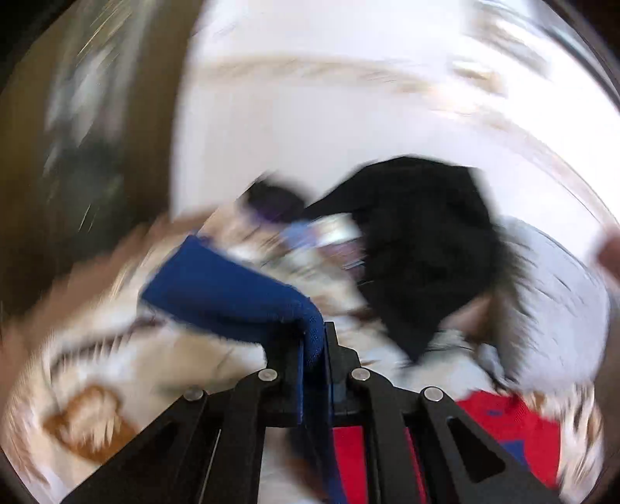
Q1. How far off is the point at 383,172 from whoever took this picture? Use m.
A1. 0.523 m

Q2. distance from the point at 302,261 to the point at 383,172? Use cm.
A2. 30.5 cm

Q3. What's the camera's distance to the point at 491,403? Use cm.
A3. 26.2 cm

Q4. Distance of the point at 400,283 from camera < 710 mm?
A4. Yep

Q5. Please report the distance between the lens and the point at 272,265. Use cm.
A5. 42.1 cm

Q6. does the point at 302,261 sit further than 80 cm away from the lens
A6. Nope

